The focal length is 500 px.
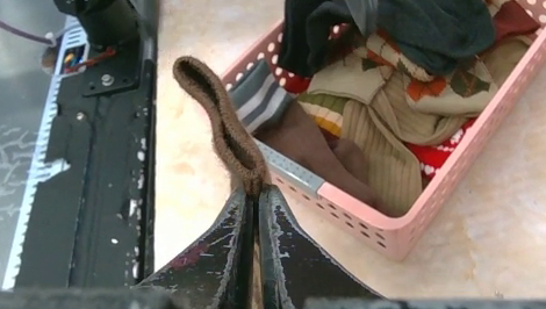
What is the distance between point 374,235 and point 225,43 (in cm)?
32.0

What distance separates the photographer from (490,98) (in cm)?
40.2

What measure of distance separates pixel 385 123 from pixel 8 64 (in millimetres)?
500

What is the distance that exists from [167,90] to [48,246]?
0.681 ft

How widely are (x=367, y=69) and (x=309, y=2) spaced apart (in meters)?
0.083

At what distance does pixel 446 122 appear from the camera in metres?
0.414

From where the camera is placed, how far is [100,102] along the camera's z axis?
0.572 metres

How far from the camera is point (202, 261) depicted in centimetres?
9.0

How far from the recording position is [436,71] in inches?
15.95

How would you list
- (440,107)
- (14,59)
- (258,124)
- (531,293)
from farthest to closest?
(14,59) → (258,124) → (440,107) → (531,293)

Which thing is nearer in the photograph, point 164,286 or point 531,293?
point 164,286

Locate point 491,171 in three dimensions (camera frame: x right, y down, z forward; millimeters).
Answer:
(186, 14, 427)

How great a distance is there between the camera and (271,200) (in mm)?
131

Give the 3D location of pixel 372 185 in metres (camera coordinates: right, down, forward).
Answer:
(0.082, 0.025, 0.416)

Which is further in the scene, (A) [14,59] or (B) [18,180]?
(A) [14,59]

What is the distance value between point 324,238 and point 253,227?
31.4 centimetres

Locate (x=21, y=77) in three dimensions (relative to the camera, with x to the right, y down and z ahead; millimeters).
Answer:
(-318, -98, 628)

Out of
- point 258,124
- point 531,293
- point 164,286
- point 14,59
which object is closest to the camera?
point 164,286

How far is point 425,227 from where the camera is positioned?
0.397m

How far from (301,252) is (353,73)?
36.6 cm

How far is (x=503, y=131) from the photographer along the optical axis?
0.445m

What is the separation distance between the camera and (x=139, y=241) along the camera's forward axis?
460mm

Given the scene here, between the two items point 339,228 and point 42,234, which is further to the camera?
point 42,234
